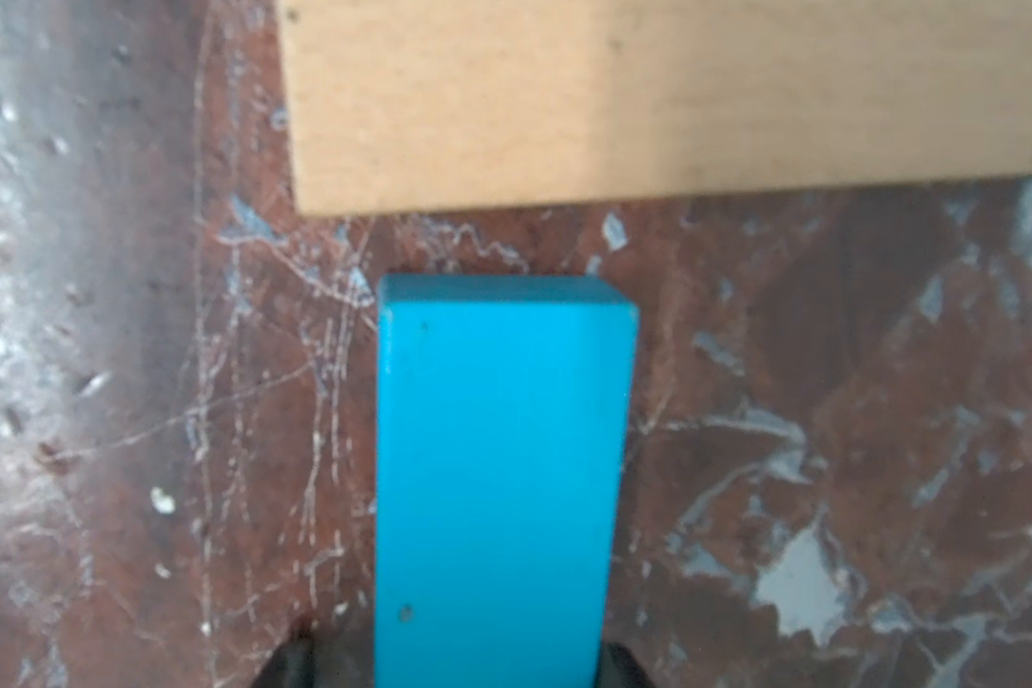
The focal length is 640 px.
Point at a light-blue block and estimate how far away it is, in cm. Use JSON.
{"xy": [501, 356], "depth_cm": 7.1}
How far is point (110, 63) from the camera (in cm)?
7.2
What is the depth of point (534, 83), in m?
0.064
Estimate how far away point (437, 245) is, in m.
0.082
